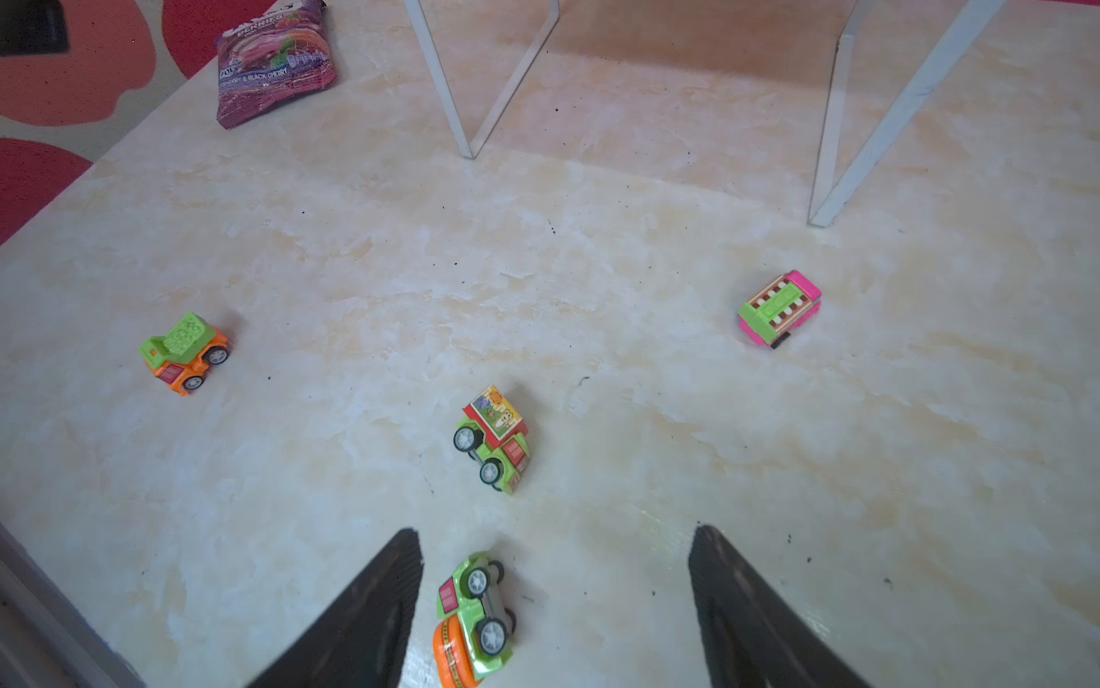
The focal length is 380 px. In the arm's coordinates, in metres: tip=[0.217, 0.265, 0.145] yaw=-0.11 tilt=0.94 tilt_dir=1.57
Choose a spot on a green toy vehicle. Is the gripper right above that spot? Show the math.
Green toy vehicle: at (475, 629)
Going straight down, the gripper lands at: (588, 539)
Gap right in the picture ≈ -0.054 m
Gap up in the picture ≈ -0.034 m
Picture right, in the arm's axes = (cos(yaw), sin(yaw)) = (cos(-0.11), sin(-0.11)) = (0.994, -0.110)
Picture up, in the arm's axes = (-sin(yaw), cos(yaw)) = (0.110, 0.994)
Move = gap right · picture right + gap up · picture up = -0.054 · (0.994, -0.110) + (-0.034) · (0.110, 0.994) = (-0.057, -0.028) m
Target = tip + move = (0.217, 0.265) + (-0.057, -0.028) = (0.160, 0.237) m
Length of the move = √((-0.057)² + (-0.028)²) = 0.064 m
Lined up (within 0.02 m)? 0.064 ≥ 0.02, so no
